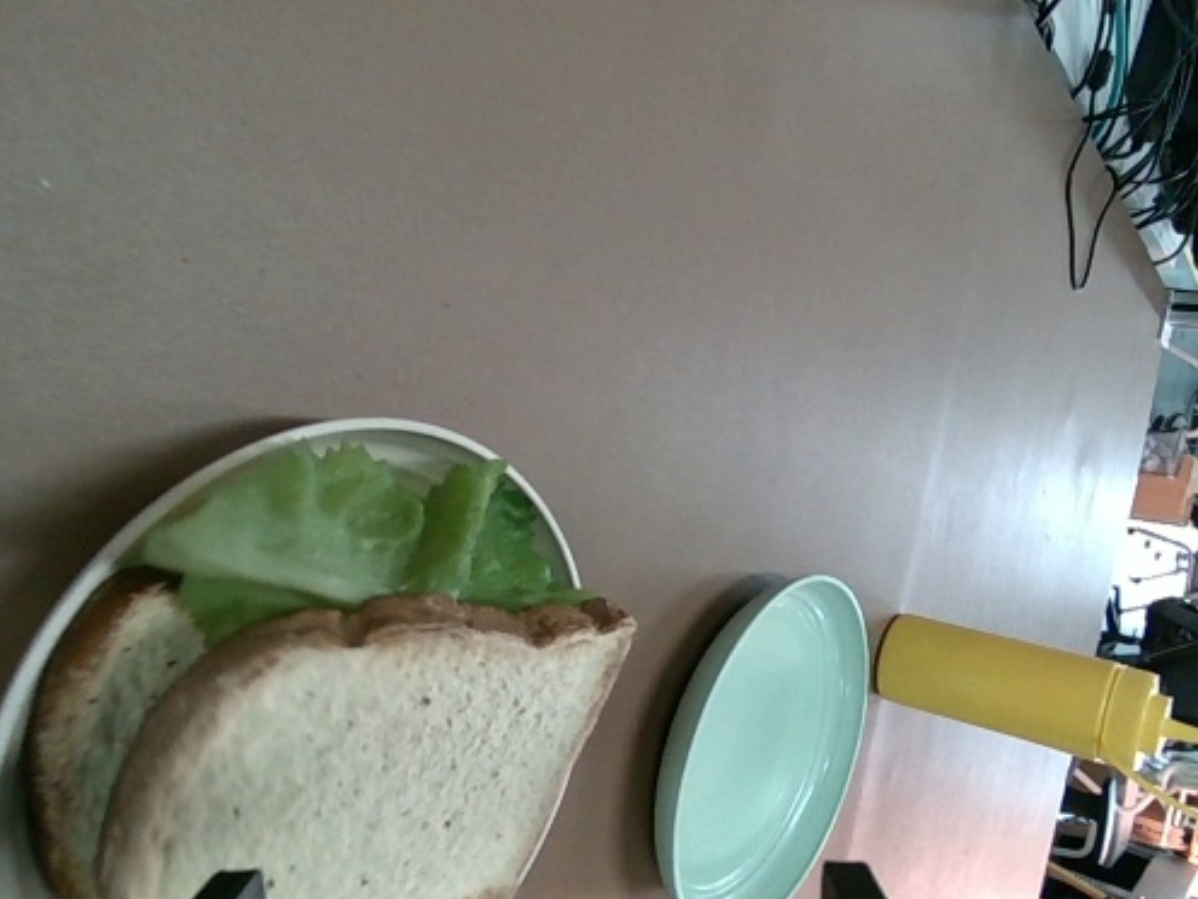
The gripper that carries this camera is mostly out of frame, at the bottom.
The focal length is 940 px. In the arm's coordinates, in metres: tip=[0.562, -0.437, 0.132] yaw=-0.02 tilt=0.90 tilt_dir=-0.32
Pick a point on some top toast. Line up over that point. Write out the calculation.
Top toast: at (349, 767)
Going straight down, the gripper lands at: (264, 723)
Error right in the image ≈ 0.020 m
Error up in the image ≈ -0.021 m
Image right, in the arm's axes = (cos(yaw), sin(yaw)) = (cos(-0.02), sin(-0.02)) = (1.000, -0.020)
Image up, in the arm's axes = (-sin(yaw), cos(yaw)) = (0.020, 1.000)
Move = error right * image right + error up * image up = 0.020 * (1.000, -0.020) + (-0.021) * (0.020, 1.000) = (0.020, -0.021) m
Target = tip + move = (0.562, -0.437) + (0.020, -0.021) = (0.582, -0.458) m
Distance to move = sqrt(0.020^2 + (-0.021)^2) = 0.029 m
Lined up already (within 0.02 m)? 0.029 >= 0.02, so no
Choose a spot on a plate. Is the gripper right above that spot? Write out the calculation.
Plate: at (6, 767)
Going straight down, the gripper lands at: (264, 723)
Error right in the image ≈ -0.042 m
Error up in the image ≈ -0.007 m
Image right, in the arm's axes = (cos(yaw), sin(yaw)) = (cos(-0.02), sin(-0.02)) = (1.000, -0.020)
Image up, in the arm's axes = (-sin(yaw), cos(yaw)) = (0.020, 1.000)
Move = error right * image right + error up * image up = -0.042 * (1.000, -0.020) + (-0.007) * (0.020, 1.000) = (-0.042, -0.006) m
Target = tip + move = (0.562, -0.437) + (-0.042, -0.006) = (0.520, -0.443) m
Distance to move = sqrt((-0.042)^2 + (-0.006)^2) = 0.042 m
Lined up (within 0.02 m)? 0.042 >= 0.02, so no
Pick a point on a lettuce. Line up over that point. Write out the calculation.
Lettuce: at (349, 525)
Going straight down, the gripper lands at: (264, 723)
Error right in the image ≈ 0.037 m
Error up in the image ≈ 0.038 m
Image right, in the arm's axes = (cos(yaw), sin(yaw)) = (cos(-0.02), sin(-0.02)) = (1.000, -0.020)
Image up, in the arm's axes = (-sin(yaw), cos(yaw)) = (0.020, 1.000)
Move = error right * image right + error up * image up = 0.037 * (1.000, -0.020) + 0.038 * (0.020, 1.000) = (0.038, 0.037) m
Target = tip + move = (0.562, -0.437) + (0.038, 0.037) = (0.600, -0.400) m
Distance to move = sqrt(0.038^2 + 0.037^2) = 0.053 m
Lined up already (within 0.02 m)? 0.053 >= 0.02, so no
